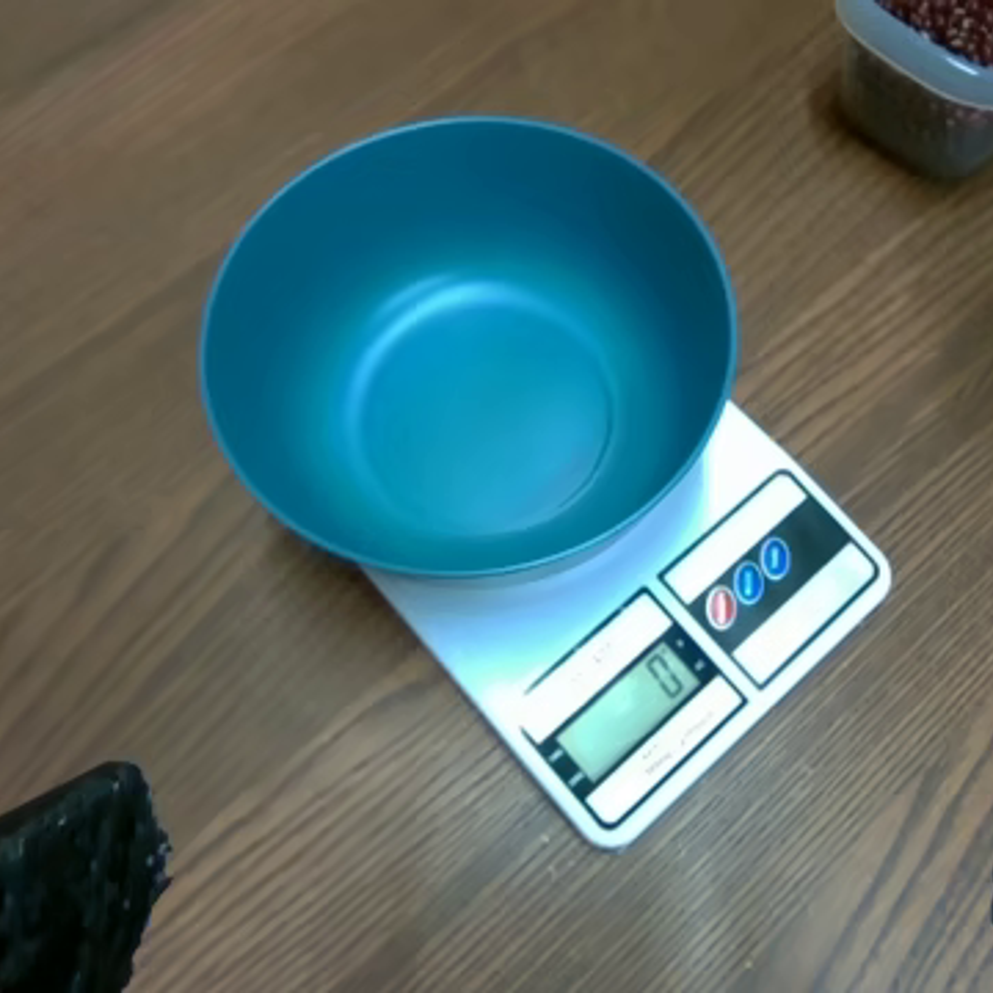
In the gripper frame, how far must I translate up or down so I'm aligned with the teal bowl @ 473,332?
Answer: down: 2.4 cm
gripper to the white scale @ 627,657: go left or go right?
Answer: right
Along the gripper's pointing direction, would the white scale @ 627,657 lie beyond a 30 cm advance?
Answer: no
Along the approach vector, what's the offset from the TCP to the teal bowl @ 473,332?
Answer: 27.3 cm
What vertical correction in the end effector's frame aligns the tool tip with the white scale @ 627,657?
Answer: down: 12.1 cm
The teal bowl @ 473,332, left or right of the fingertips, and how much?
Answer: left: 4.8 cm
